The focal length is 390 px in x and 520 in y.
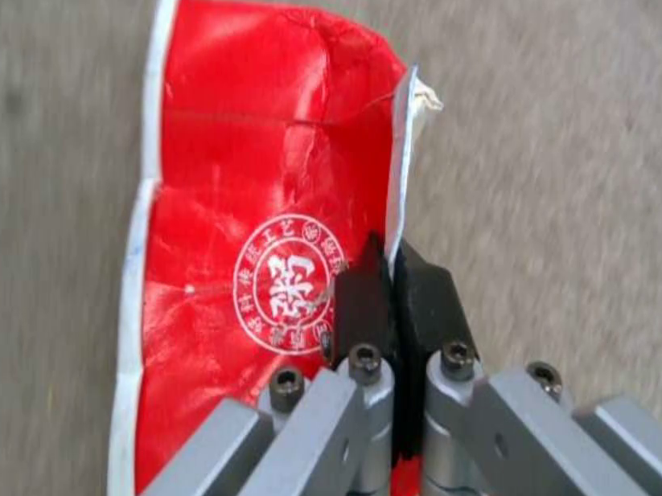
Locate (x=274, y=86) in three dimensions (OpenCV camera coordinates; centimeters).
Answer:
(-2.4, -5.1, 16.6)

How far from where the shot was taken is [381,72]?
6.22 inches

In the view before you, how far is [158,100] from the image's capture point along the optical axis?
16.2 cm

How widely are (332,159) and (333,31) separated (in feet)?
0.136

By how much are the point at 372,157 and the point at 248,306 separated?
0.067 m

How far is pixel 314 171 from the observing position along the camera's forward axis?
16.4 centimetres

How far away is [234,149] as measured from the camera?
6.46 inches

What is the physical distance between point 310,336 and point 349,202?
4.5 centimetres

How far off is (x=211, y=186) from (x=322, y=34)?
0.068 meters

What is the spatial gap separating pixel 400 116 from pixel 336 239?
4.5 centimetres

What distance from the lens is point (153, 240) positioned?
6.07 inches

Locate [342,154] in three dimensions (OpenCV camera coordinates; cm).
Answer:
(0.5, -2.9, 16.3)

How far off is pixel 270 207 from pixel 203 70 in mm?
52

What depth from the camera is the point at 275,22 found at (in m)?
0.169

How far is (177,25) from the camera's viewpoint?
0.165 meters

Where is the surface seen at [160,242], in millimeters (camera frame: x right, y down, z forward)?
(-67, -2, 155)

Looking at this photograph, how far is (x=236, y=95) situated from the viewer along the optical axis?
0.540ft

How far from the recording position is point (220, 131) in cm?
16.4
